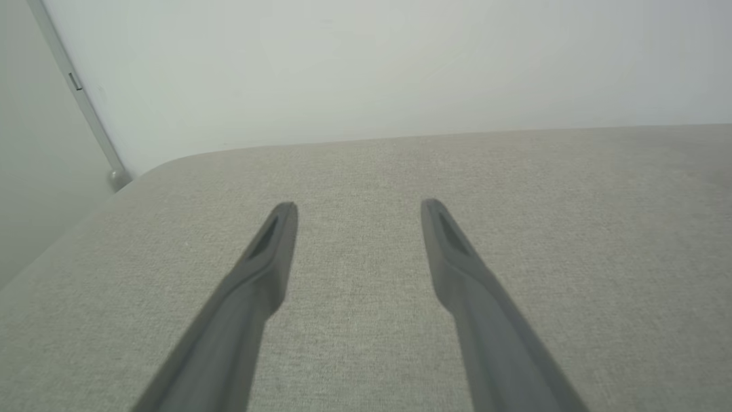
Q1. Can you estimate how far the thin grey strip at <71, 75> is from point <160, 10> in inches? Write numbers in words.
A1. eleven inches

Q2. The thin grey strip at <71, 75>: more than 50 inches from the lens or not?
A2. no

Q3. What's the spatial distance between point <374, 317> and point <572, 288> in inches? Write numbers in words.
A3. six inches

